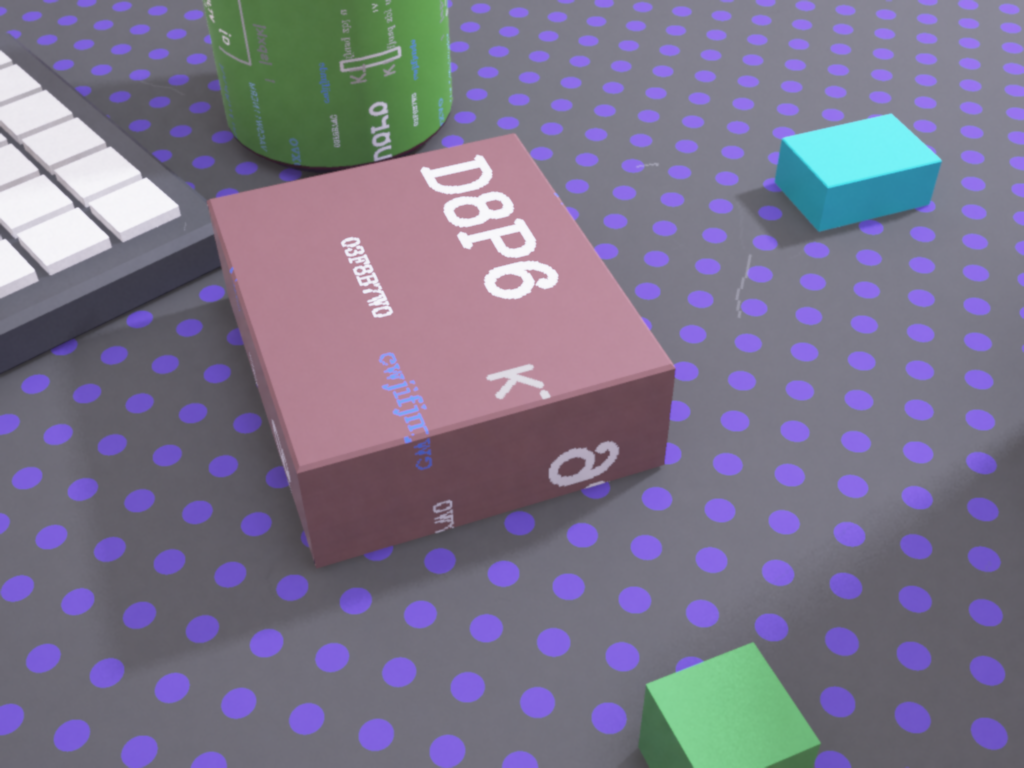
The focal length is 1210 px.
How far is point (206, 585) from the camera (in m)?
0.239
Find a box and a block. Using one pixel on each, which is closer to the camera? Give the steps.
Box: pixel (436, 344), depth: about 24.4 cm
Block: pixel (856, 172), depth: about 31.2 cm
Compare the depths: 24.4 < 31.2
Answer: box
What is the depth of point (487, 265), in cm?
26.2
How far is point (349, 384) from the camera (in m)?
0.236
